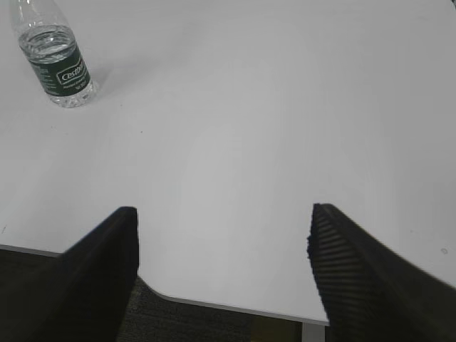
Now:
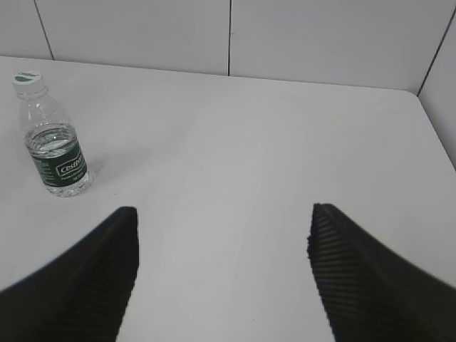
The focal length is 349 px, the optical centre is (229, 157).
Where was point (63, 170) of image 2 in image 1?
[64, 78]
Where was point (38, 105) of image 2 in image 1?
[28, 1]
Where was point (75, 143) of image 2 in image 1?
[75, 48]
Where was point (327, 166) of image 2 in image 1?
[347, 79]
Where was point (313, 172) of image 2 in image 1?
[331, 85]
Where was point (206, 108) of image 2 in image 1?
[217, 14]
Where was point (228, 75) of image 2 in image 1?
out of view
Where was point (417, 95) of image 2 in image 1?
[453, 2]
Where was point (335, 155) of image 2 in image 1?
[357, 68]
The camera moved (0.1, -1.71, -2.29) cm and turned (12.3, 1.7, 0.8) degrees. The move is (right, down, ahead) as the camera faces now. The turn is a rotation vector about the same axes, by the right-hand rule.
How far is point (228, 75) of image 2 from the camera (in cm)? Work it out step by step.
Match in image 1: out of view, so can't triangulate
Depth ≈ 77.1 cm
